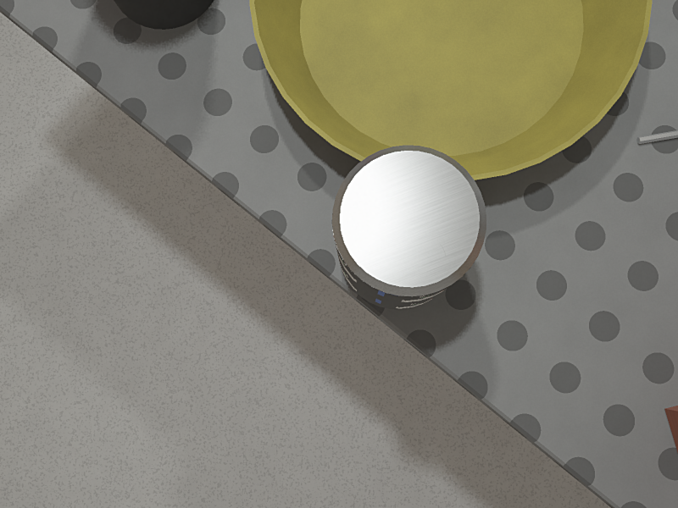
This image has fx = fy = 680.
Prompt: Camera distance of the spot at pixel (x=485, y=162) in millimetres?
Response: 410

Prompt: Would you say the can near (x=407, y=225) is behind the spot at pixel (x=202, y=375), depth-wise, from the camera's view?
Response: No.

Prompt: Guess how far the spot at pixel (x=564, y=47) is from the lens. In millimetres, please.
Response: 443

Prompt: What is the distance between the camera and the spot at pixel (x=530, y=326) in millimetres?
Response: 423

